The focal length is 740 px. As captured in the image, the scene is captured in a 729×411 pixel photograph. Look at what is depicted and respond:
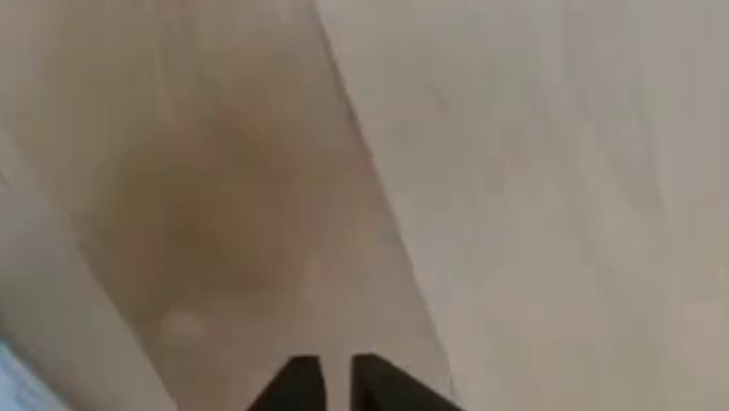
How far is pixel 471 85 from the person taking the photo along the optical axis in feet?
0.398

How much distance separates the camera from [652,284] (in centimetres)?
14.5

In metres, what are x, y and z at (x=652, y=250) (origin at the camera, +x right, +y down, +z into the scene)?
(0.052, 0.009, 0.142)

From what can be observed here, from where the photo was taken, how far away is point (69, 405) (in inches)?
4.64

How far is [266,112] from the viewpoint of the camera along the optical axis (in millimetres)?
113

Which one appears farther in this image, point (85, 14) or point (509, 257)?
point (509, 257)

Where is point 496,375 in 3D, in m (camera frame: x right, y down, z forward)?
(0.025, 0.033, 0.142)

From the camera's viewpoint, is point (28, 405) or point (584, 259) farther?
point (584, 259)

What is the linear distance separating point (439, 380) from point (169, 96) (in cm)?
7.2

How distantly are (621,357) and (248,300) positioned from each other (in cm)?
7.5

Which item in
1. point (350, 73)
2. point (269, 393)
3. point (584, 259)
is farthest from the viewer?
point (584, 259)

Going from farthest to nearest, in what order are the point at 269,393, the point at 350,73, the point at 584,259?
the point at 584,259
the point at 350,73
the point at 269,393

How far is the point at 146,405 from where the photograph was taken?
4.83 inches

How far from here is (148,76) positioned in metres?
0.106

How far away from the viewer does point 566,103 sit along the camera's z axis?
0.418 ft

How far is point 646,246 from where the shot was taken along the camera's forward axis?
0.464 feet

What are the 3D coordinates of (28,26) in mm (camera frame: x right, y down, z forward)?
(-46, -25, 99)

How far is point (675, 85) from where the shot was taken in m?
0.132

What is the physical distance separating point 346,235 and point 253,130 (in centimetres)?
2.4

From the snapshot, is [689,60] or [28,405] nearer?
[28,405]

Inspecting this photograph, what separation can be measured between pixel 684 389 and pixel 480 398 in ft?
0.148

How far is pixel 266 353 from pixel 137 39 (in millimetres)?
56

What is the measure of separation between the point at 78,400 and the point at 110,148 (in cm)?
4.5
